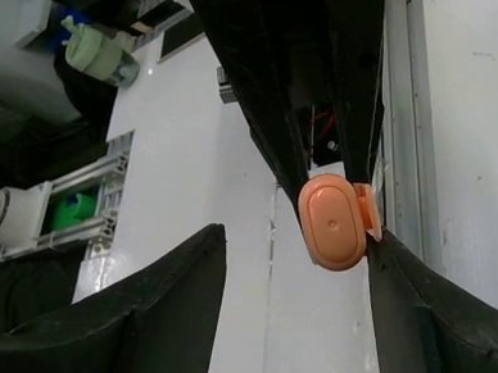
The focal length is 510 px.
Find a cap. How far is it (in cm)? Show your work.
Location: (333, 222)
Edge pixels: (331, 174), (350, 269)
Size in pixels = sqrt((350 - 331)^2 + (269 - 174)^2) = 97 px
Physical size ≈ 2.4 cm
Depth = focal length * physical size / size in pixels = 510 * 2.4 / 97 = 12.6 cm
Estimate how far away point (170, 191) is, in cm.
79.3
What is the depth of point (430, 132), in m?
0.54
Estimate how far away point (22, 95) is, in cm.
265.6
